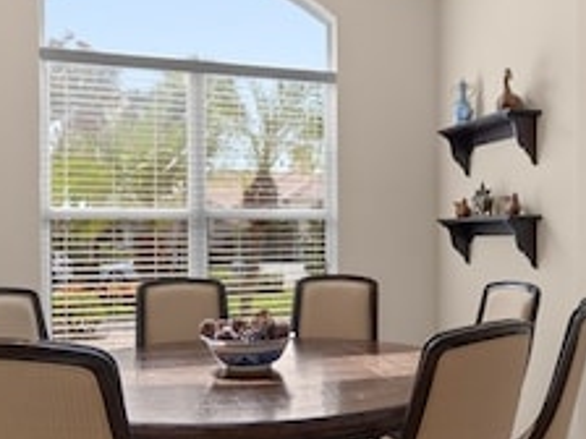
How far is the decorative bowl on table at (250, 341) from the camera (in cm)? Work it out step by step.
Opposite edges: (199, 334), (290, 334)
Actual span ≈ 30.9 cm
Span in the image = 290 − 199 = 91 px
Focal length ≈ 720 px
Distance = focal length × actual span ÷ span in the image = 720 × 30.9 ÷ 91 = 244.5 cm
